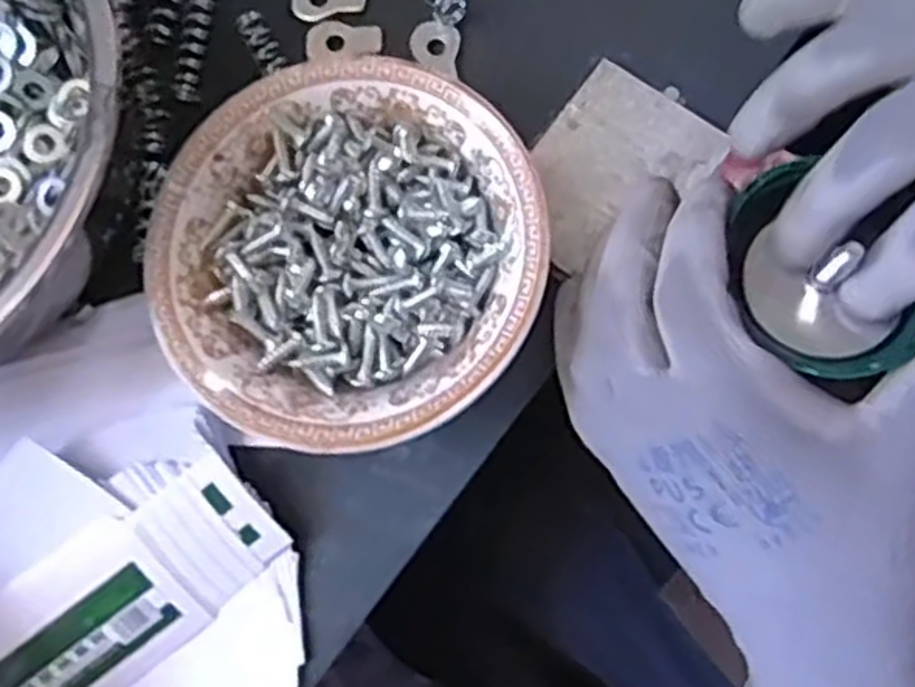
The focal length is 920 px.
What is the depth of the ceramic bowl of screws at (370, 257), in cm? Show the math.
Opposite edges: (144, 255), (550, 255)
Physical span ≈ 13.4 cm
Apparent span = 550 - 144 = 406 px
Distance from the camera = focal length * physical span / apparent span = 920 * 13.4 / 406 = 30.4 cm
